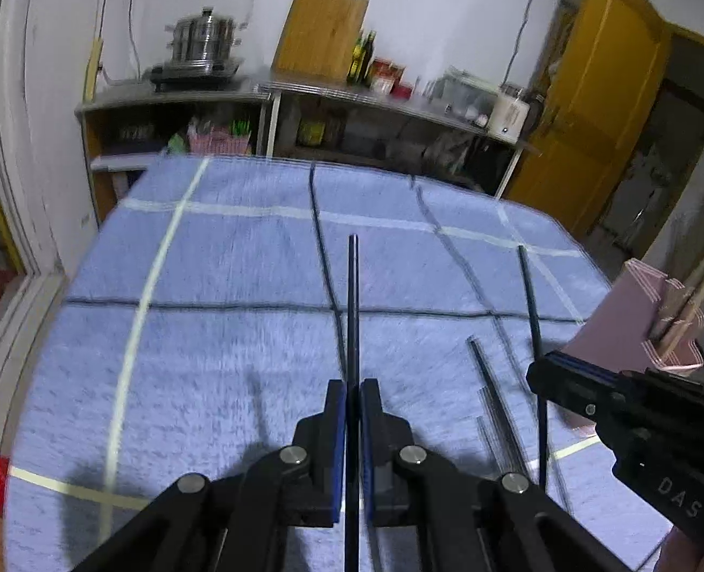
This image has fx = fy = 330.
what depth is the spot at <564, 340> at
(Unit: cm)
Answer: It's roughly 33 centimeters from the lens.
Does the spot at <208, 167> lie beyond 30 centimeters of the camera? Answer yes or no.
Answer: yes
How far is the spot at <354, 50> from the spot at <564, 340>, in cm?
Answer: approx 141 centimeters
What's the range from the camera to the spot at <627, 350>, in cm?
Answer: About 20 centimeters from the camera.
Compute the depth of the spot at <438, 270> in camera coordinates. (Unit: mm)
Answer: It's roughly 357 millimeters from the lens.
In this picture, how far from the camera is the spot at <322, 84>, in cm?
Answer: I'd estimate 108 centimeters.
